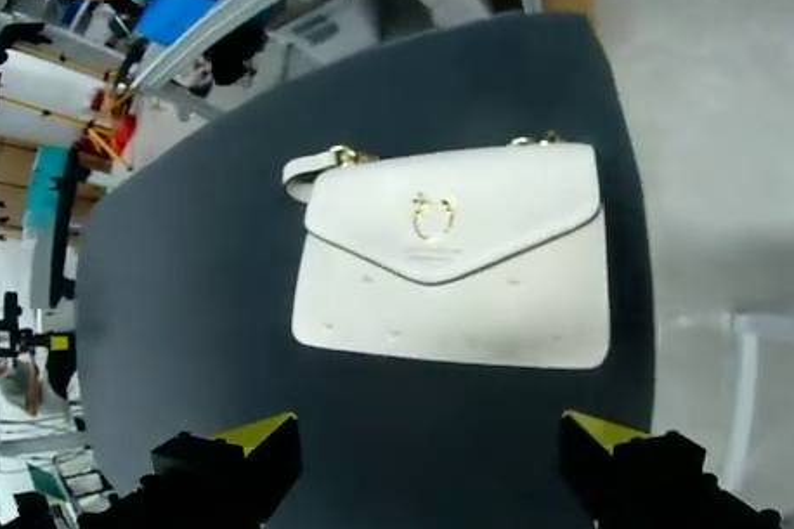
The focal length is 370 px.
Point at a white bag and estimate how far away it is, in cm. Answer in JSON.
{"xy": [449, 257], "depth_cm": 20.2}
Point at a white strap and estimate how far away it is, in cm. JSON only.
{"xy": [299, 172], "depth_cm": 26.8}
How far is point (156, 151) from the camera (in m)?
1.876
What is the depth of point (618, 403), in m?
0.215
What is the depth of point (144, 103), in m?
2.160
